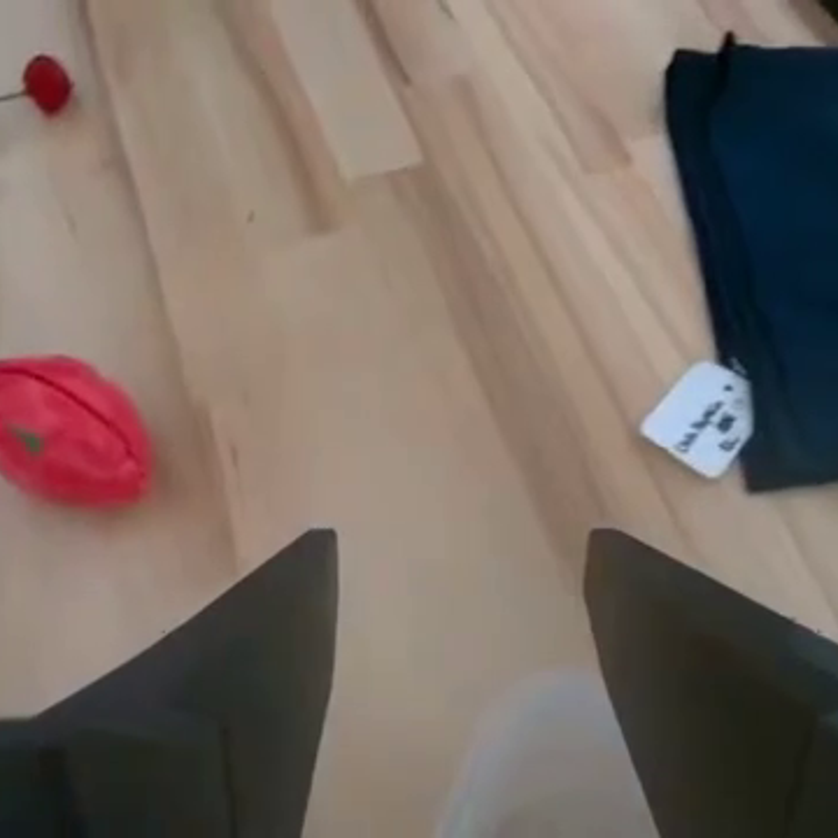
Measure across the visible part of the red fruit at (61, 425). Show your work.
Actual size: about 5.3 cm
Opposite edges: (56, 354), (67, 505)
Size in the image = sqrt((67 - 56)^2 + (505 - 354)^2) = 151 px
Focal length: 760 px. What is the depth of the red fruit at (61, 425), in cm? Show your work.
Distance = focal length * actual size / size in the image = 760 * 5.3 / 151 = 26.7 cm
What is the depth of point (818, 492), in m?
0.29
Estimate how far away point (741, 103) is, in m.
0.36
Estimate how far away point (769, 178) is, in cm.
34.5
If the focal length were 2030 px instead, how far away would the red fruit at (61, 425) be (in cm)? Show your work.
Distance = focal length * actual size / size in the image = 2030 * 5.3 / 151 = 71.3 cm
